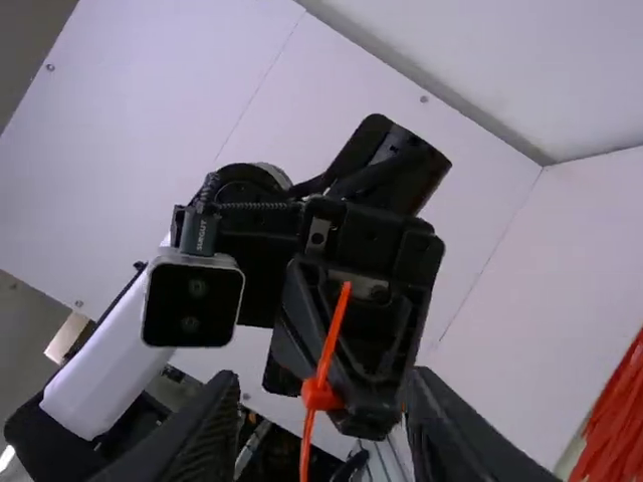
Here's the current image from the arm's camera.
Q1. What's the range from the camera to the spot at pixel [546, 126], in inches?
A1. 30

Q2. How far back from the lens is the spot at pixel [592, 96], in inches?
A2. 24

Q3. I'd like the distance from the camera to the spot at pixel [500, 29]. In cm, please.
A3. 60

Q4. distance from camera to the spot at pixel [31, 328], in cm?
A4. 316

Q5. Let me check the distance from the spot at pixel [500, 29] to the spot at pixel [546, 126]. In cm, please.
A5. 24

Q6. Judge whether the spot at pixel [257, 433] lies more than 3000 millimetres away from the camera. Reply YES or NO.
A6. NO

